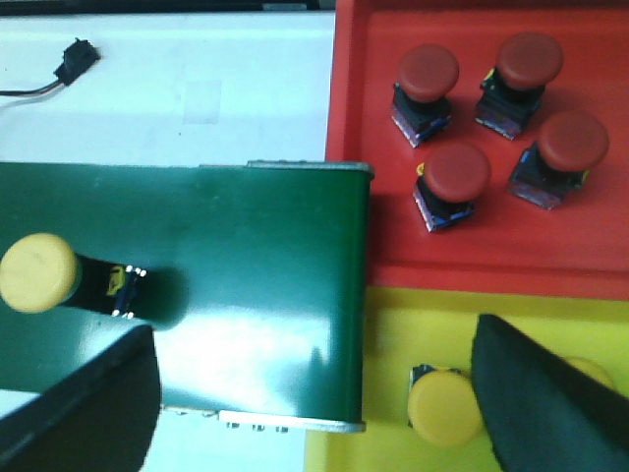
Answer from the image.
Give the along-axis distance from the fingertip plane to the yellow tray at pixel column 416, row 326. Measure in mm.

About 193 millimetres along the axis.

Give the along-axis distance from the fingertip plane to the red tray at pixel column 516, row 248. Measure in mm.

About 218 millimetres along the axis.

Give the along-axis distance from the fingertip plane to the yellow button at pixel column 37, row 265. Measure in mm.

About 104 millimetres along the axis.

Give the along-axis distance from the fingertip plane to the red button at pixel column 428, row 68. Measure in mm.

About 223 millimetres along the axis.

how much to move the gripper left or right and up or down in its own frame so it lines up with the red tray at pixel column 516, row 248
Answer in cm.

You'd move 14.0 centimetres right and 6.5 centimetres down.

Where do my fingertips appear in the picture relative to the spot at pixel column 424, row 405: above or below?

In the picture, the fingertips are above the spot at pixel column 424, row 405.

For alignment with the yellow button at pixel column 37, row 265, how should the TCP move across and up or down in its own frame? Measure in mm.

You'd move 129 millimetres left and 25 millimetres down.

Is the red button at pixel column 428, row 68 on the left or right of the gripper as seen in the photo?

I'd say right.

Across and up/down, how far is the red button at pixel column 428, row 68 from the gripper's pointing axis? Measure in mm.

You'd move 69 millimetres right and 56 millimetres up.

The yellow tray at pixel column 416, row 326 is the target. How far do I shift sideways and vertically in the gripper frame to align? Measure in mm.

It's 68 millimetres right and 114 millimetres down.

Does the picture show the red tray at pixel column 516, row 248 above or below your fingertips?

The red tray at pixel column 516, row 248 appears above the fingertips in the picture.

